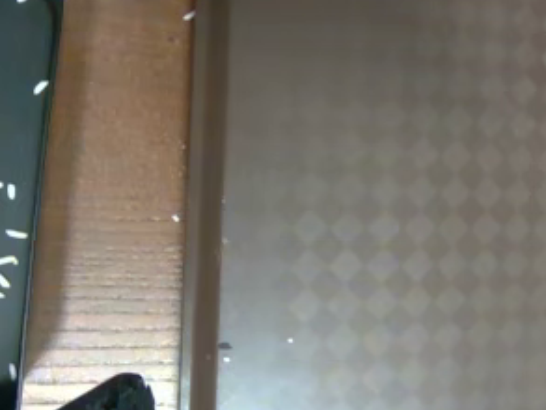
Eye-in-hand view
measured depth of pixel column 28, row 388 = 26.4 cm.
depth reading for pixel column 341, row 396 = 28.1 cm.
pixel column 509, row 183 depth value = 28.8 cm.
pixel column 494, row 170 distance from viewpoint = 28.7 cm.
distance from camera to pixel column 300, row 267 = 27.6 cm.
